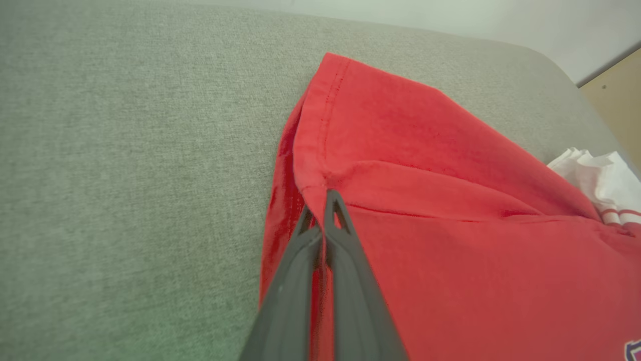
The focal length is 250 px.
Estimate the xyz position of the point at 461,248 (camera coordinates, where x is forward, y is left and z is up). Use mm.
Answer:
(144, -85, -33)

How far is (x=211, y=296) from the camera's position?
103mm

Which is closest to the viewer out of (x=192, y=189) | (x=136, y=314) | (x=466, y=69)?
(x=136, y=314)

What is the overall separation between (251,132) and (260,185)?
0.114 feet

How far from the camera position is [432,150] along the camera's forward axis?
0.576 ft

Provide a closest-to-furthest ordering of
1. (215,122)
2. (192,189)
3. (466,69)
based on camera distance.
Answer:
(192,189), (215,122), (466,69)

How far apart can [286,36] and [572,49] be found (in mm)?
978

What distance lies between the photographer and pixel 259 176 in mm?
132

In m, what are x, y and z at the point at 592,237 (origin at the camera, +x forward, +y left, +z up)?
(0.180, -0.214, -0.035)

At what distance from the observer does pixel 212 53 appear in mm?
164

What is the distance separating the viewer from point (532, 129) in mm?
264

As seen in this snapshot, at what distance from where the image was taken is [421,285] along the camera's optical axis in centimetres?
12.8

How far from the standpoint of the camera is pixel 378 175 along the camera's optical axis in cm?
14.5

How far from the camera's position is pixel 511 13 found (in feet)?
1.654

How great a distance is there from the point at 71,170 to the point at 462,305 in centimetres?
20.4

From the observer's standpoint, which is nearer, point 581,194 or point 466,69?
point 581,194

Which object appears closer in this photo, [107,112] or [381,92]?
[107,112]

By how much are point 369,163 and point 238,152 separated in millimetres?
75

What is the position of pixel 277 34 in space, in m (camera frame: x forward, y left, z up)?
(0.201, 0.036, 0.134)

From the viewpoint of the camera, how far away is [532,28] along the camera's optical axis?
56.0cm

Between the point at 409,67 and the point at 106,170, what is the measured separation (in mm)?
257

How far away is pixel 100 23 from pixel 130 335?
193mm

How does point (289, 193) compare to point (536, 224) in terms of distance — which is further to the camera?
point (536, 224)
